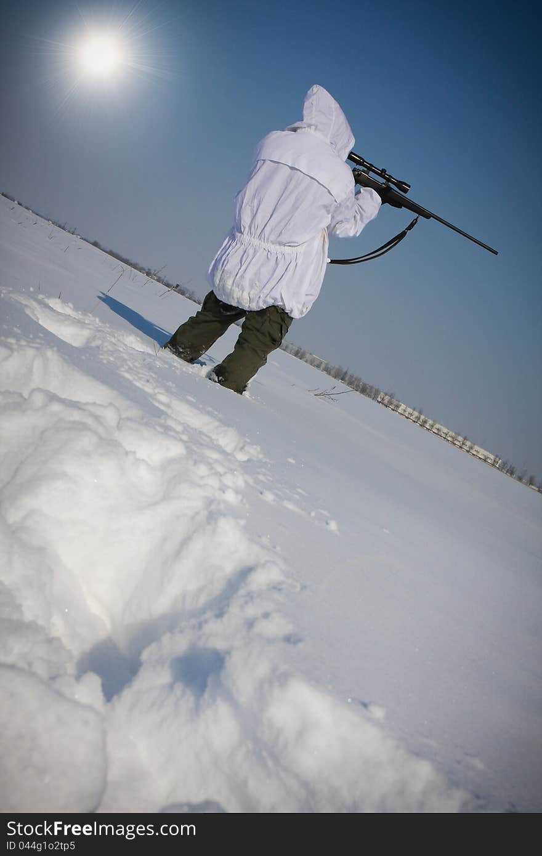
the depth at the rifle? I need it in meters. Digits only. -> 2.84
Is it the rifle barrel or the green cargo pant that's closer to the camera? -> green cargo pant
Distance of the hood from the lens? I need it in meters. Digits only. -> 2.14
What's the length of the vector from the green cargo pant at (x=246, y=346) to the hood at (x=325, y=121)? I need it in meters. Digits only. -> 1.04
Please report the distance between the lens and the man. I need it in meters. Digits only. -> 2.10
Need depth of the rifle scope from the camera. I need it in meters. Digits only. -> 2.72
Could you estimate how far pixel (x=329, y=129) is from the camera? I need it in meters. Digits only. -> 2.14
